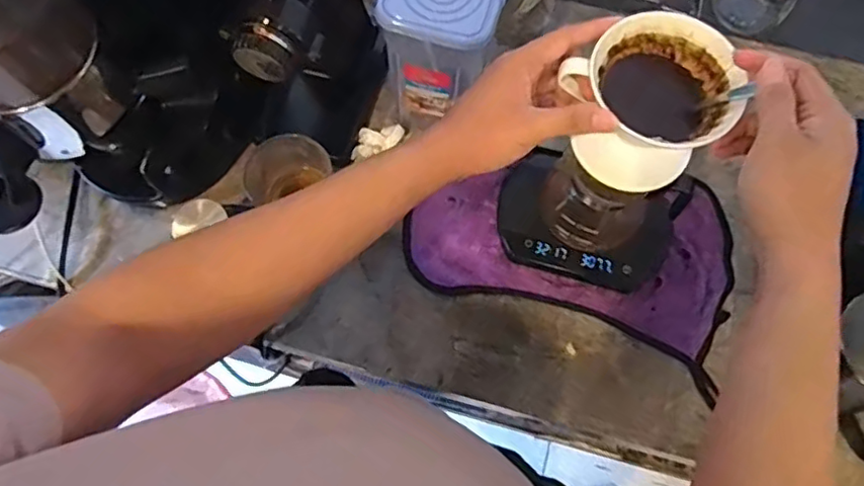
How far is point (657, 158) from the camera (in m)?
0.43
